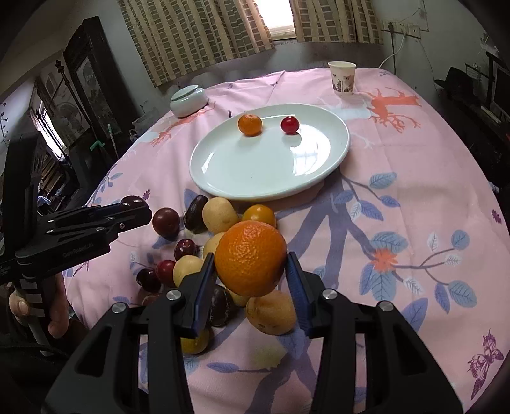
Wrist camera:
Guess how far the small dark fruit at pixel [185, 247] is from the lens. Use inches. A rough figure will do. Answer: 8 in
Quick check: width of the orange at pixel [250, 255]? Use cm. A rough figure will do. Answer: 4 cm
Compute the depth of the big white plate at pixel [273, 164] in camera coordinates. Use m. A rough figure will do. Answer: 0.28 m
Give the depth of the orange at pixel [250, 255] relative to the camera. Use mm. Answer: 101 mm
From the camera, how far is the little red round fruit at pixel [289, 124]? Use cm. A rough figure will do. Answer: 31 cm
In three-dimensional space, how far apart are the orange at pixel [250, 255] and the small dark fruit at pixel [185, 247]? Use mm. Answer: 128 mm
